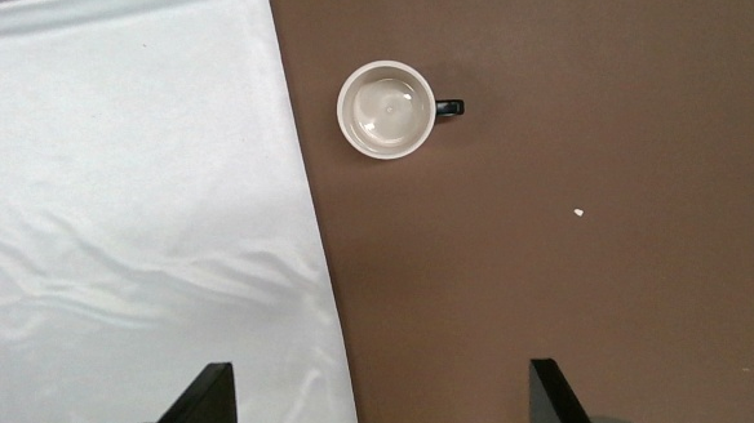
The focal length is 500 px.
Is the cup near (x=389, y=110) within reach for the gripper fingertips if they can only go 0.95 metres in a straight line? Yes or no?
yes
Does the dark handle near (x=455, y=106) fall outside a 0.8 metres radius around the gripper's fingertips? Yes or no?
no
